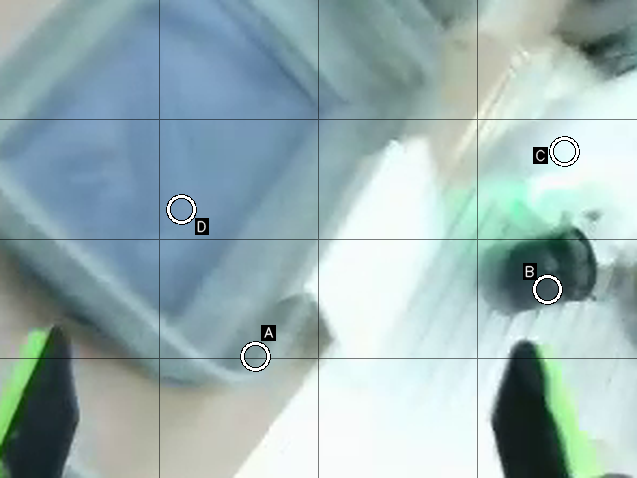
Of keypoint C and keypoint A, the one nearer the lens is keypoint A.
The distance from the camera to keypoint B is 80.2cm.
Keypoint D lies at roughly 50.2cm from the camera.
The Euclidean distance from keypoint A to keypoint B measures 46.2cm.
